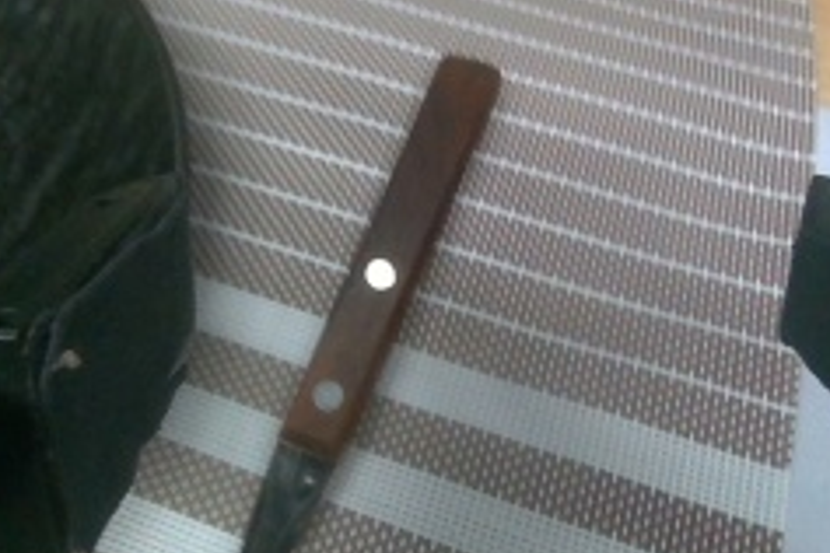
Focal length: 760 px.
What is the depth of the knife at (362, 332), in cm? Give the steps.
Actual size ≈ 1.4 cm
Edges: (330, 319), (392, 345)
Size in pixels = √((392 − 330)² + (345 − 319)²) = 67 px
Depth = focal length × actual size / size in pixels = 760 × 1.4 / 67 = 15.9 cm
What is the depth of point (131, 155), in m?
0.161
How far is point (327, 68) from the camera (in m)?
0.199
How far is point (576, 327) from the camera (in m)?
0.163
